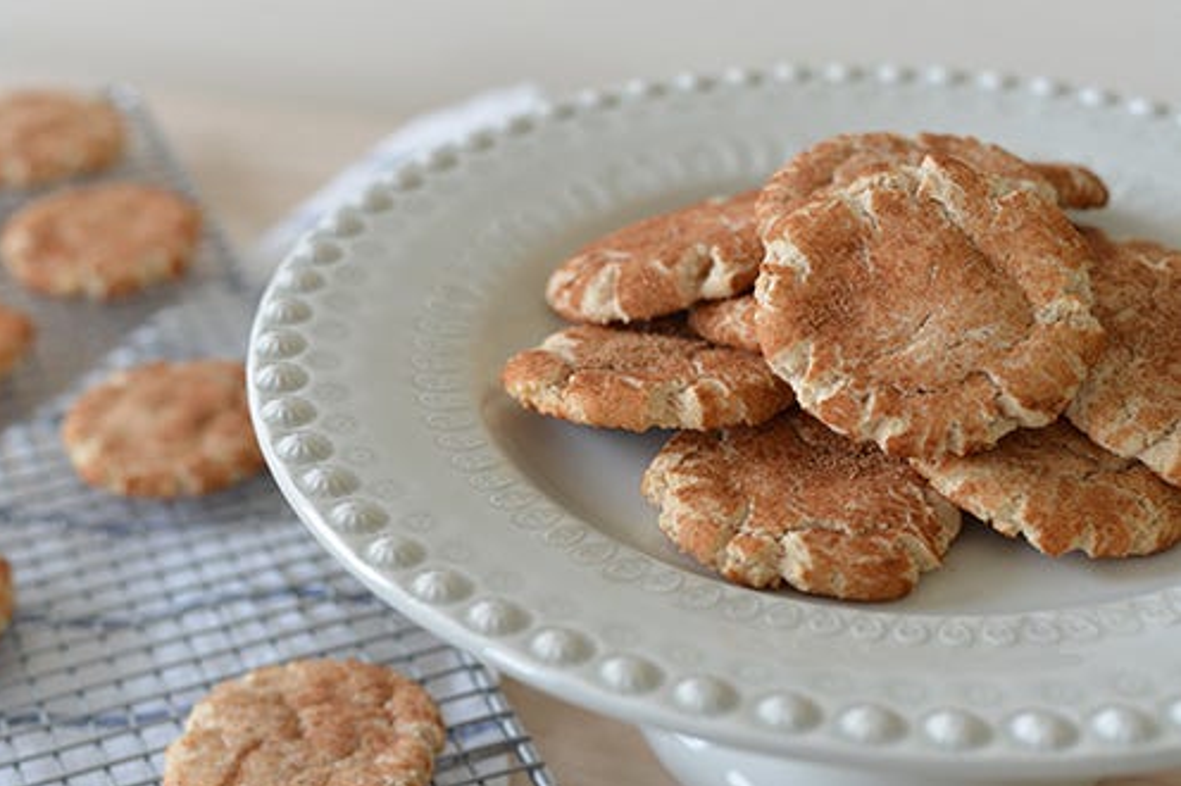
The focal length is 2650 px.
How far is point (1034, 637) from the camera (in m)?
0.529
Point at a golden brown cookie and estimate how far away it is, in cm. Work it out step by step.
Location: (913, 151)
Edge pixels: (763, 186), (1096, 175)
Size in pixels = sqrt((1096 - 763)^2 + (186 - 175)^2) = 333 px
Actual size ≈ 7.6 cm
Depth = focal length * actual size / size in pixels = 2650 * 7.6 / 333 = 60.5 cm
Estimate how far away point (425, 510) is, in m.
0.559
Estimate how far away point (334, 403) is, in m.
0.587
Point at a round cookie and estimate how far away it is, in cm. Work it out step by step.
Location: (929, 308)
Edge pixels: (755, 296), (1094, 317)
Size in pixels = sqrt((1094 - 755)^2 + (317 - 296)^2) = 340 px
Actual size ≈ 7.1 cm
Depth = focal length * actual size / size in pixels = 2650 * 7.1 / 340 = 55.3 cm
